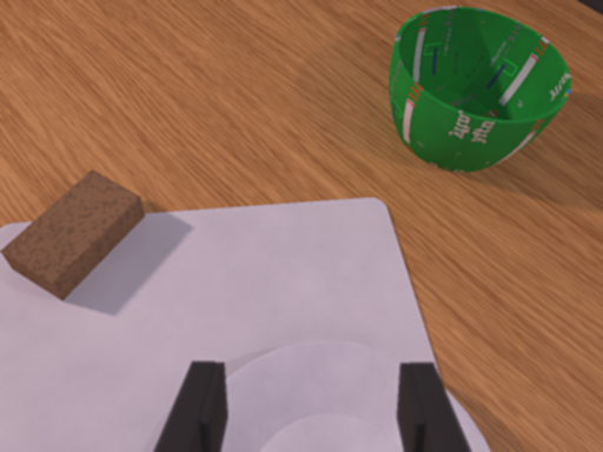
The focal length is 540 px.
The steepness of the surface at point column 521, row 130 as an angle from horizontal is 87 degrees.
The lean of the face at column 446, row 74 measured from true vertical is 23 degrees.
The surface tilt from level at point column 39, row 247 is 0 degrees.
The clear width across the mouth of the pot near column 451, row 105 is 13.1 centimeters.
